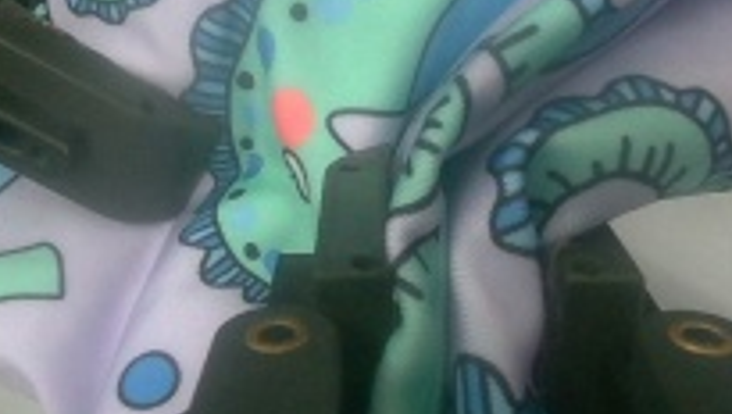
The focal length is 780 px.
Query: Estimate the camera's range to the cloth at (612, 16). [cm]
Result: 8.1 cm.
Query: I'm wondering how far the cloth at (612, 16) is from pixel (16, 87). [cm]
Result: 7.2 cm.
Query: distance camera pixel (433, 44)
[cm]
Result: 8.9 cm.
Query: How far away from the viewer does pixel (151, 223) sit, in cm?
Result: 11.0 cm.
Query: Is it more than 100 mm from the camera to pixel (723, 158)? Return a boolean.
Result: False
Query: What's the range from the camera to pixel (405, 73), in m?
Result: 0.089 m.
